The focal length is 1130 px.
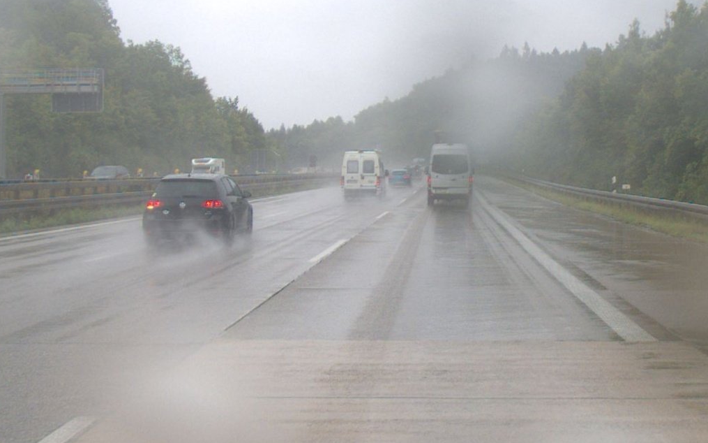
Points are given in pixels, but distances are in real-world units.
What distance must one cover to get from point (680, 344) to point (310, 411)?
3961 millimetres

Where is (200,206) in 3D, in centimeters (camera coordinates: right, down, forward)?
(-286, -27, 2155)

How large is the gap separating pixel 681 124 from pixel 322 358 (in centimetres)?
4158

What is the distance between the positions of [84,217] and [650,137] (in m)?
31.4

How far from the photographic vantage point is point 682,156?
4907cm

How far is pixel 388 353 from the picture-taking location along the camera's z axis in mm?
9502

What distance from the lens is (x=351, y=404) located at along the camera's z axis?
7458mm

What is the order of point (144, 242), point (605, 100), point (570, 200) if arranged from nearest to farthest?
1. point (144, 242)
2. point (570, 200)
3. point (605, 100)

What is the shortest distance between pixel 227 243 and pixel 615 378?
46.0ft

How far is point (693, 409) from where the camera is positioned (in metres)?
6.90

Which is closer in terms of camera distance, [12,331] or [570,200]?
[12,331]

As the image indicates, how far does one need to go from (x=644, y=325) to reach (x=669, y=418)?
4423mm

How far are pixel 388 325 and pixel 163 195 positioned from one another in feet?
36.5

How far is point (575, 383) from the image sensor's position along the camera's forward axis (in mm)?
8028

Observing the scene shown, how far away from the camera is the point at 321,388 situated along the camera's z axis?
8.00m

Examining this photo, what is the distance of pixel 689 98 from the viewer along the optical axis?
42.7 metres

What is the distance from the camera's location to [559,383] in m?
7.94

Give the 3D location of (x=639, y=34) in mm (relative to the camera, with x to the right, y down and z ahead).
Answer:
(19719, -12243, 75852)

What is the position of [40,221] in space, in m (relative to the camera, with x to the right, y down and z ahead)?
(-8.23, -0.04, 30.65)

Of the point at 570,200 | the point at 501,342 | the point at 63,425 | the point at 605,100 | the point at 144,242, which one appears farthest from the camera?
the point at 605,100

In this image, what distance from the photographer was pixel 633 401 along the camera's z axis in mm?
7426

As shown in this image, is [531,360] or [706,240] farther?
[706,240]
